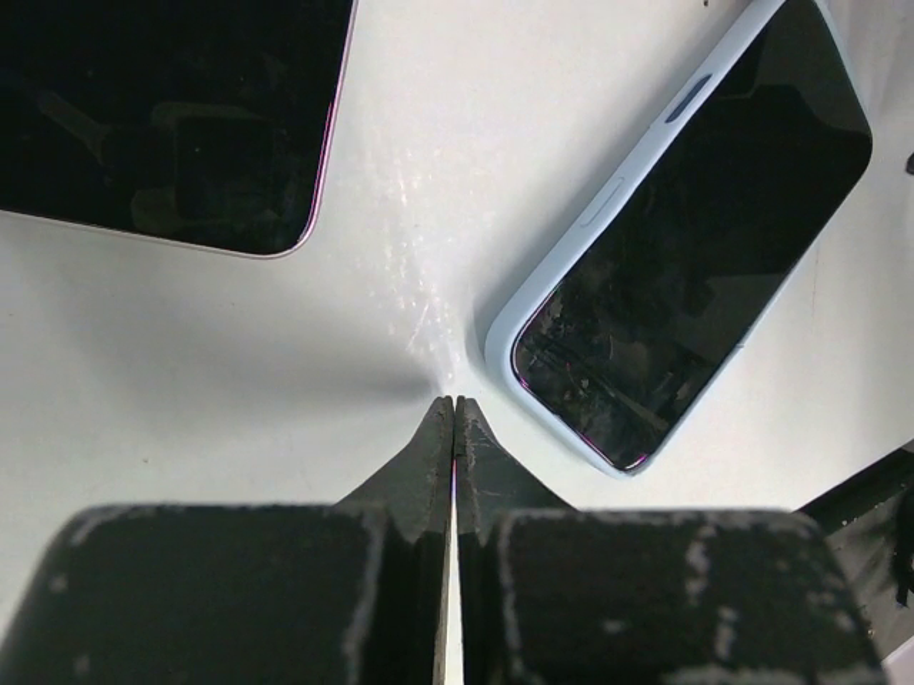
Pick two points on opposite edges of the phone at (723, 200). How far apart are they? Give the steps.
Real span ≈ 15.1 cm
Opposite edges: (545, 424), (840, 55)
Apparent span = √((840 − 545)² + (424 − 55)²) = 472 px
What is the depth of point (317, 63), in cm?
11.8
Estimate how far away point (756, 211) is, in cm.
17.4
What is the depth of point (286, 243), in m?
0.123
